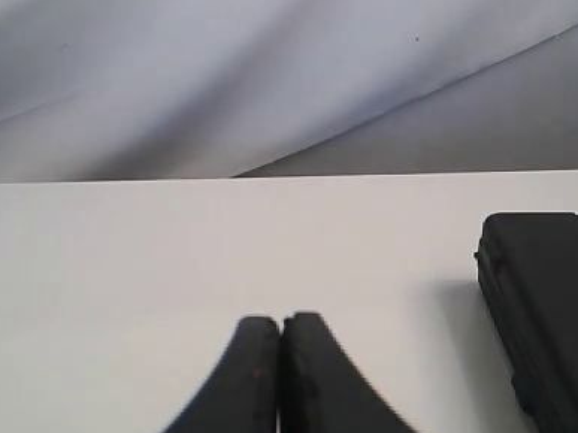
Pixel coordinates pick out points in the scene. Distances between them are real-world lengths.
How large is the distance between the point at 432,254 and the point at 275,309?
139 millimetres

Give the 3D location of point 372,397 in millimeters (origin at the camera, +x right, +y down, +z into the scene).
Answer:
(10, 22, 90)

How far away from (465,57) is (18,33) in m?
0.561

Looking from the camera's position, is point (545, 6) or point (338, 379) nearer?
point (338, 379)

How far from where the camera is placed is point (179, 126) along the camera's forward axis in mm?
961

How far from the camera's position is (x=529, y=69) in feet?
3.126

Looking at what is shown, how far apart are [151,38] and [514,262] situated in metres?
0.607

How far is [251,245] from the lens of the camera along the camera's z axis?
23.14 inches

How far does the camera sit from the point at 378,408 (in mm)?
87

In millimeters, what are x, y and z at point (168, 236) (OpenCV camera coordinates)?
(-100, 17, 607)

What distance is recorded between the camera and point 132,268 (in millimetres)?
562

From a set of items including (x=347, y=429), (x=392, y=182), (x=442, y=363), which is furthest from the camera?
(x=392, y=182)

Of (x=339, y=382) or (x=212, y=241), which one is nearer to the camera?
(x=339, y=382)

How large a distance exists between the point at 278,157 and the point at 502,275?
1.851 feet

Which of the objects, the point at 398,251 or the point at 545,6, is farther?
the point at 545,6

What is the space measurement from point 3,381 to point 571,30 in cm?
79.1

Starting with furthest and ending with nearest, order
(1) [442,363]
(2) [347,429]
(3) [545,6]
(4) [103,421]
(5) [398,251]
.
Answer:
1. (3) [545,6]
2. (5) [398,251]
3. (1) [442,363]
4. (4) [103,421]
5. (2) [347,429]

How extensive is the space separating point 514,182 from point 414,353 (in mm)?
280

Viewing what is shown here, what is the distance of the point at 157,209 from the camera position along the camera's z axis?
65.4cm

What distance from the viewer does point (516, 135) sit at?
0.994 m

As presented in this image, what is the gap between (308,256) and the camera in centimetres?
57.1

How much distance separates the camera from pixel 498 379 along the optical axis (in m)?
0.438

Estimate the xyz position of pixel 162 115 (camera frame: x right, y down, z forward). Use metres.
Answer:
(-0.166, -0.132, 0.953)
